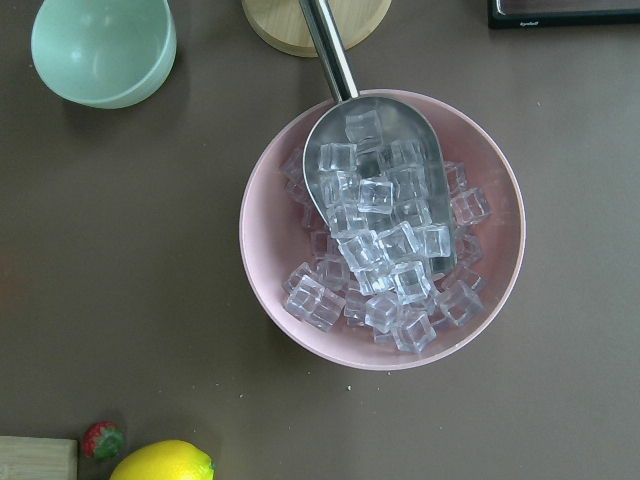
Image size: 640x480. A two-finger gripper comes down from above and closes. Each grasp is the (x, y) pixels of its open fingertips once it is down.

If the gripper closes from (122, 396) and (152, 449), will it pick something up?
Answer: No

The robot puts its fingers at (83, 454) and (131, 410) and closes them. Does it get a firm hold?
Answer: Yes

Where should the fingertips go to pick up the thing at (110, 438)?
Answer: [[98, 409], [122, 465]]

